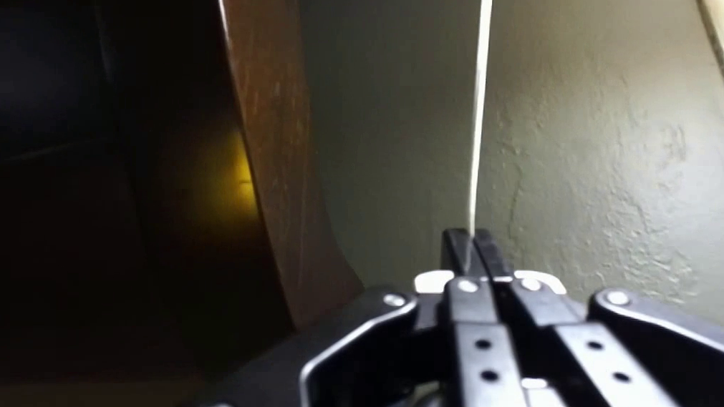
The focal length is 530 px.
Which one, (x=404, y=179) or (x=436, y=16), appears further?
(x=436, y=16)

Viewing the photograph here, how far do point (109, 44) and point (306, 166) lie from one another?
10.0 centimetres

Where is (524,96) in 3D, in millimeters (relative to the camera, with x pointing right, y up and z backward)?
(111, 73, -357)

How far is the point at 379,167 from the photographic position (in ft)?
1.221

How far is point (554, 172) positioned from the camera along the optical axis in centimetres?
32.2

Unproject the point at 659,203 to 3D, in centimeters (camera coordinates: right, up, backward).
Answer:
(16.5, 0.0, -28.9)

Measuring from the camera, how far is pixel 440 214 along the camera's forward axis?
337 mm

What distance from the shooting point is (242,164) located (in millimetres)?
210

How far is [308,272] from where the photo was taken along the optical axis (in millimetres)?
240

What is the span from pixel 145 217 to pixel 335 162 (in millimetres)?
173

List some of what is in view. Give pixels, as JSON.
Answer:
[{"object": "cord", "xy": [480, 92]}]

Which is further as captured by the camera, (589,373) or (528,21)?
(528,21)

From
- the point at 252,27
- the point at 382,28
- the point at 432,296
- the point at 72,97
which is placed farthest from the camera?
the point at 382,28

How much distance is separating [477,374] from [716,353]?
50 mm

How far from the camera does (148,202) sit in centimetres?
23.7

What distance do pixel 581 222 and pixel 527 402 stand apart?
9.59 inches

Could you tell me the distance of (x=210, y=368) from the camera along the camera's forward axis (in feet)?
0.851

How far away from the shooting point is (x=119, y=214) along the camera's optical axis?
26.2 cm
